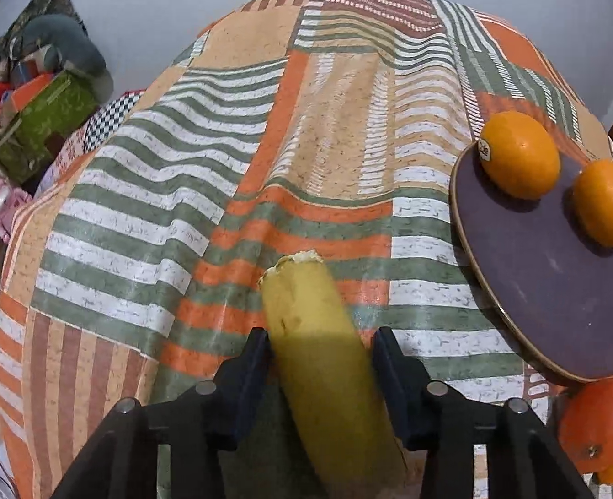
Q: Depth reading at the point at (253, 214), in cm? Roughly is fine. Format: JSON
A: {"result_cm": 16}
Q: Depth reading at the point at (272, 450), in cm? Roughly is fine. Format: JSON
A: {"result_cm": 10}
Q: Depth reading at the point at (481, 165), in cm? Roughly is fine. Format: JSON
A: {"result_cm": 16}
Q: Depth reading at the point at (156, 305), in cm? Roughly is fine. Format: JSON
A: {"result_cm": 12}
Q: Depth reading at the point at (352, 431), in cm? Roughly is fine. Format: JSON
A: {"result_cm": 8}
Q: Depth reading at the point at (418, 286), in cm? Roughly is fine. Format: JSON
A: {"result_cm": 13}
